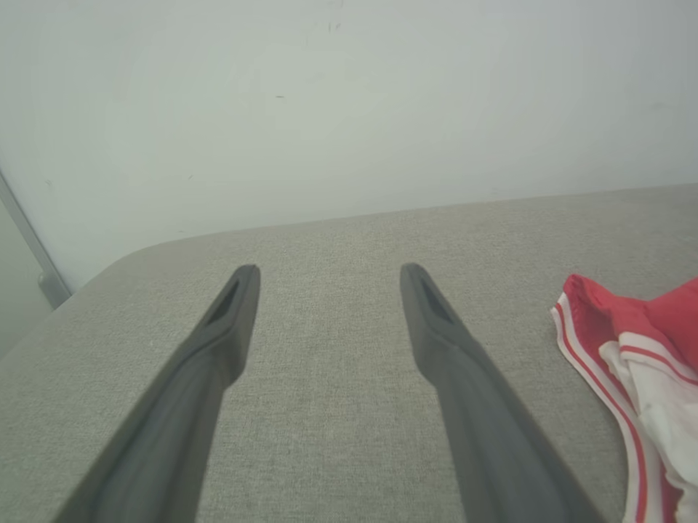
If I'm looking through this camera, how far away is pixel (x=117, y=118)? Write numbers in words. sixty-four centimetres
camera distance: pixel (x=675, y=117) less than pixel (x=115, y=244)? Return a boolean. true
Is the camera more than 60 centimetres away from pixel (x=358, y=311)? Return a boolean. false
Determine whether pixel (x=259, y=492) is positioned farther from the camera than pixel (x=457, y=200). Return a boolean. false
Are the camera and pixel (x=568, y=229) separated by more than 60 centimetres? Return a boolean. false
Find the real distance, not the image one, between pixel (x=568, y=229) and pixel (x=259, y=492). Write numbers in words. thirty-eight centimetres
